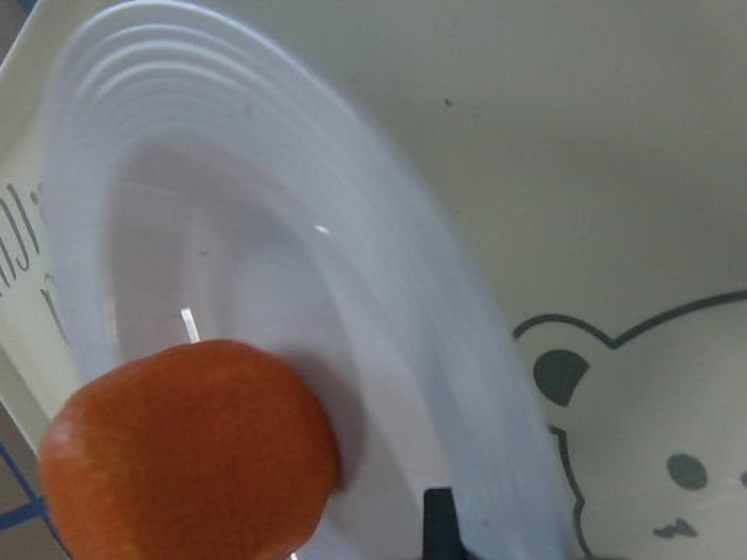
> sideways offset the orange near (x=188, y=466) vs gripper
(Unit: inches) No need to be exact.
left: 3 in
